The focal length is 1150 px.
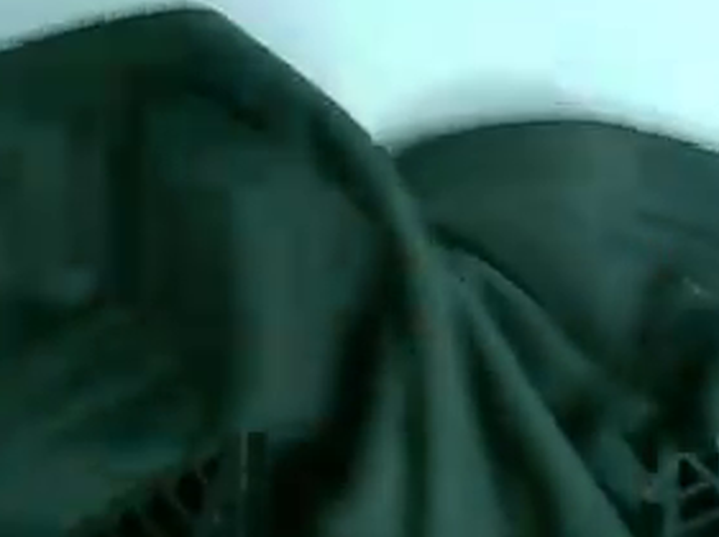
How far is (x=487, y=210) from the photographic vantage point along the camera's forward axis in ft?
0.723

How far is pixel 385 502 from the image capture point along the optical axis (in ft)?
0.679

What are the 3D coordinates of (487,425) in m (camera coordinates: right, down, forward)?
(0.024, 0.029, 0.214)

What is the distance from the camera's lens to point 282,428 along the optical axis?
208 mm

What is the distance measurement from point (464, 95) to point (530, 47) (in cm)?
1.7

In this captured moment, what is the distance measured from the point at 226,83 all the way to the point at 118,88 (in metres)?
0.022

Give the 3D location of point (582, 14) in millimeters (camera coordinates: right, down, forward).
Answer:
(45, -52, 239)

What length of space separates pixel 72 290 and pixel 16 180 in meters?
0.025

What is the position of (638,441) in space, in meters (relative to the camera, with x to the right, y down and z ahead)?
(0.053, 0.033, 0.220)

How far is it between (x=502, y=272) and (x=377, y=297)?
0.084 feet

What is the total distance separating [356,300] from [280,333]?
0.62 inches

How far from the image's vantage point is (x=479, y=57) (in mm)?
236

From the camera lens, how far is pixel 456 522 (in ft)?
0.685

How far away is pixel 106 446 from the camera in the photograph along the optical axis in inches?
8.13

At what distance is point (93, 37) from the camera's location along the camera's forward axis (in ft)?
0.725

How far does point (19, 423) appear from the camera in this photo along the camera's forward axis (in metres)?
0.205

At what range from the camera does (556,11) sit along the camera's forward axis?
238mm
